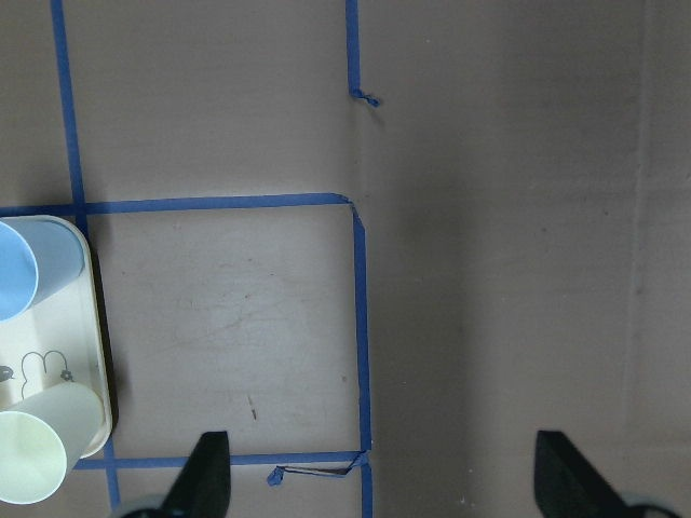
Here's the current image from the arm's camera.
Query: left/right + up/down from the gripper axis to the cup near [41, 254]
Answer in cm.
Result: 24.0 left, 3.9 up
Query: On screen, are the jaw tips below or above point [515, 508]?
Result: above
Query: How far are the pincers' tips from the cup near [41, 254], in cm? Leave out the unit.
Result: 32.3
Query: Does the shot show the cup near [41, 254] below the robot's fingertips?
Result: no
